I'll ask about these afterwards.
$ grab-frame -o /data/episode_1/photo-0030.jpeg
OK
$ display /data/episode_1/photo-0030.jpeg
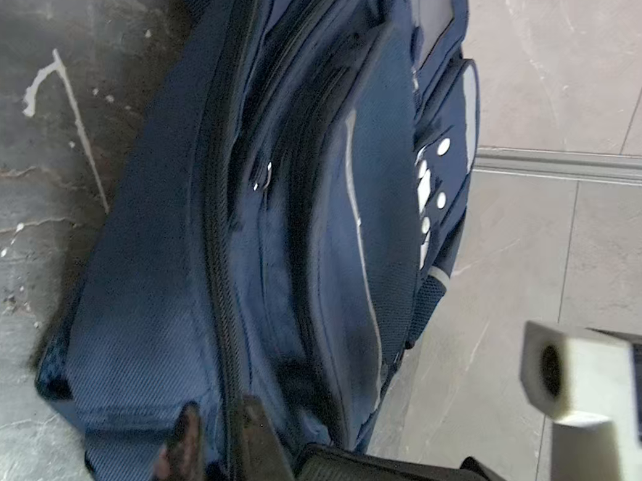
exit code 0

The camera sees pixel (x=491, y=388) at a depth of 31.2 inches.
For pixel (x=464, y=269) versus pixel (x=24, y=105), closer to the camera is pixel (x=24, y=105).
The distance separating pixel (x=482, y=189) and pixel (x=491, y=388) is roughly 13.2 inches.
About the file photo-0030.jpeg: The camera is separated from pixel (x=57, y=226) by 5.6 inches.
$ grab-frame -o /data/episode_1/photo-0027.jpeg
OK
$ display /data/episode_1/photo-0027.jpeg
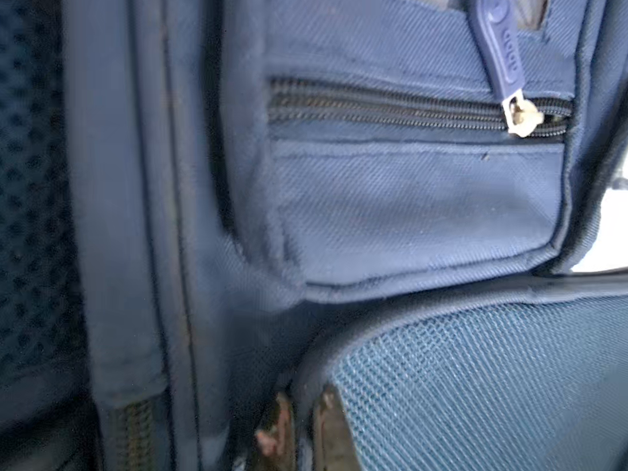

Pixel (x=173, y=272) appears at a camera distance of 3.0 inches.
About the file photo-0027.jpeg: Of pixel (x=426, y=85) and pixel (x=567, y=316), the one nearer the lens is pixel (x=426, y=85).
